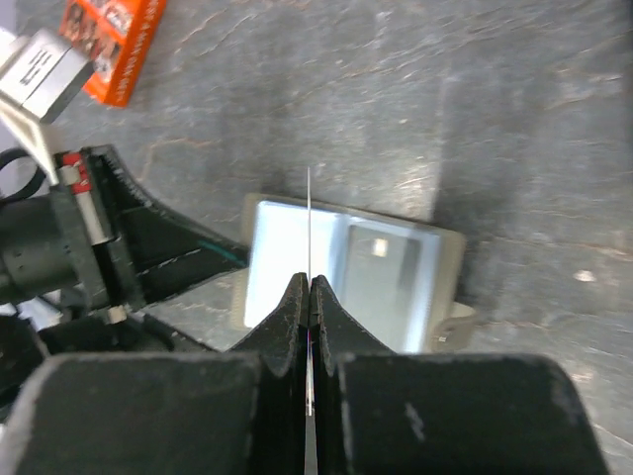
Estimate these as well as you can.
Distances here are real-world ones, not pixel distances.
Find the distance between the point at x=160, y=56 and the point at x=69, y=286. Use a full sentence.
The real-world distance between the point at x=160, y=56 and the point at x=69, y=286 is approximately 9.2 in.

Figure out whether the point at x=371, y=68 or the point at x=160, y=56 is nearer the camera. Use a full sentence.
The nearer to the camera, of the point at x=160, y=56 and the point at x=371, y=68, is the point at x=371, y=68.

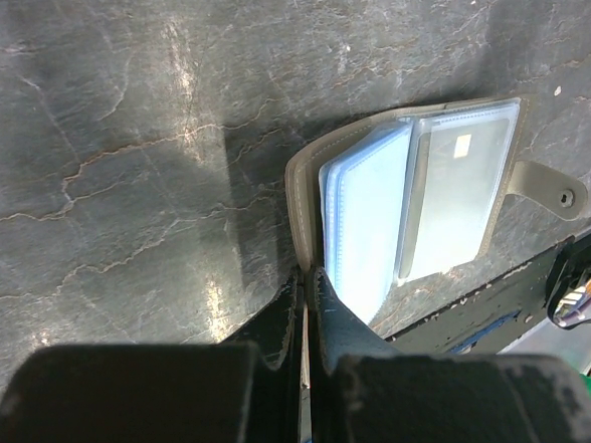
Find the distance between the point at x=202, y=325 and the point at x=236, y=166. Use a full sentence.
The real-world distance between the point at x=202, y=325 and the point at x=236, y=166 is approximately 2.8 in.

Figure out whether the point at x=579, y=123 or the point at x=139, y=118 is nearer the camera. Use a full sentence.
The nearer to the camera, of the point at x=139, y=118 and the point at x=579, y=123, is the point at x=139, y=118.

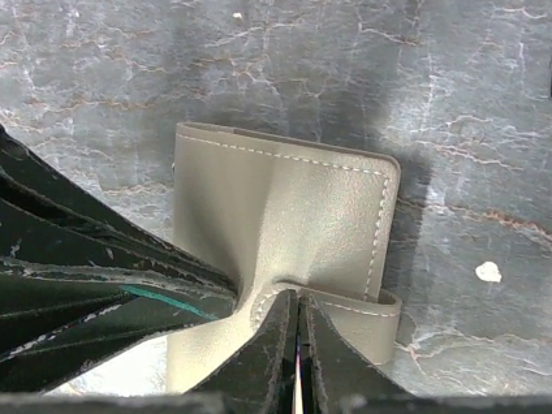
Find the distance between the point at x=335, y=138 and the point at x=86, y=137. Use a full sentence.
The real-world distance between the point at x=335, y=138 and the point at x=86, y=137 is approximately 4.1 in.

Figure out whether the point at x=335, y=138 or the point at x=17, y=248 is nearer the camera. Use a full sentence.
The nearer to the camera, of the point at x=17, y=248 and the point at x=335, y=138, is the point at x=17, y=248.

